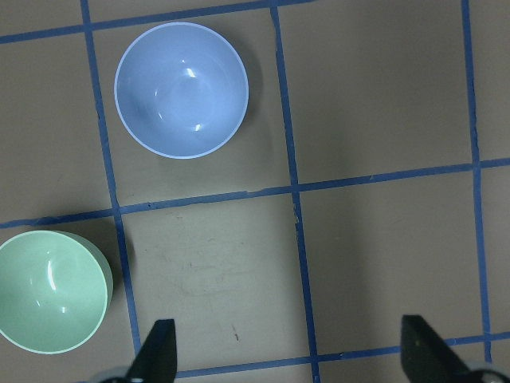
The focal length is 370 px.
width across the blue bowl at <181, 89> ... 15.0 centimetres
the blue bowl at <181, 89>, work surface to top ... 6.8 centimetres
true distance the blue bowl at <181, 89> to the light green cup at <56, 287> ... 31.5 centimetres
